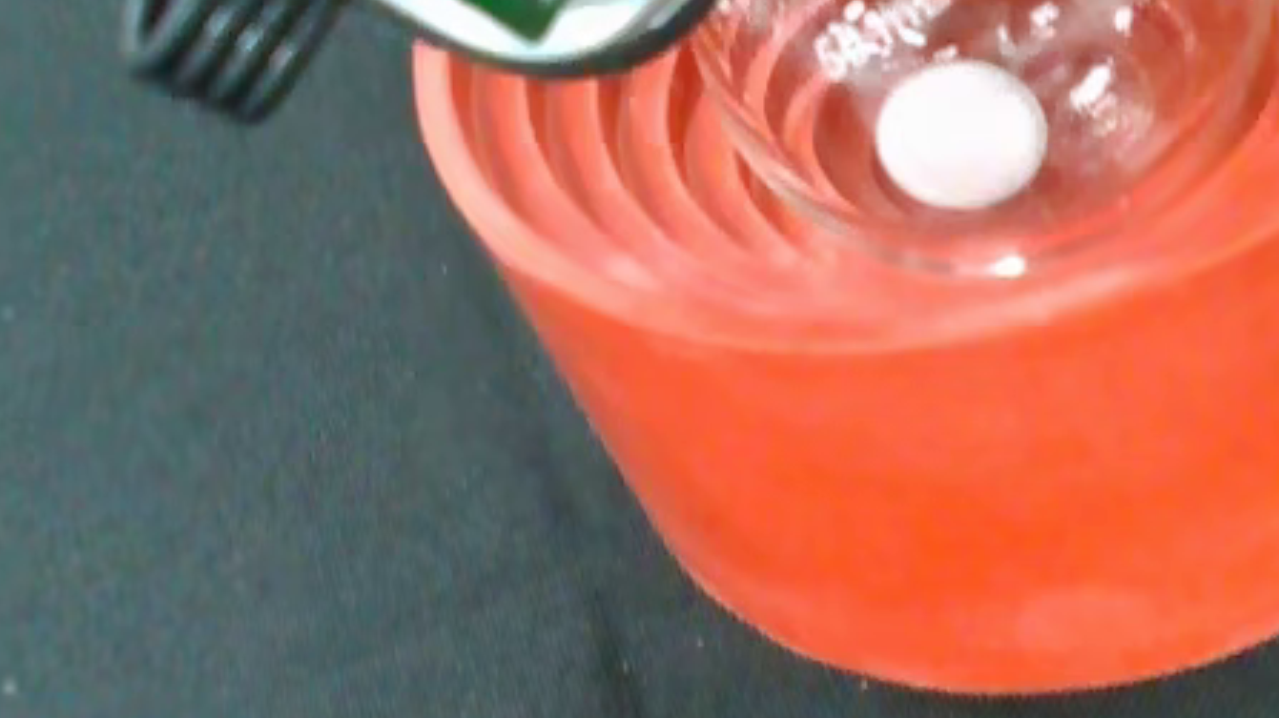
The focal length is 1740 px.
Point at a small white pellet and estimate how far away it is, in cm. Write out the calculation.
Pixel: (962, 138)
Edges: (874, 135), (1045, 135)
Apparent size = 1045 - 874 = 171 px
True size ≈ 1.4 cm
Depth = focal length * true size / apparent size = 1740 * 1.4 / 171 = 14.2 cm
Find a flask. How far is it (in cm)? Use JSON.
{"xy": [1000, 38], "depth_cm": 14.6}
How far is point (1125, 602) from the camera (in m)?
0.14
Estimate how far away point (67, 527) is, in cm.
20.2
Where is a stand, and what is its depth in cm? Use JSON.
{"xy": [1080, 496], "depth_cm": 13.2}
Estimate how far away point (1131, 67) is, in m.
0.14
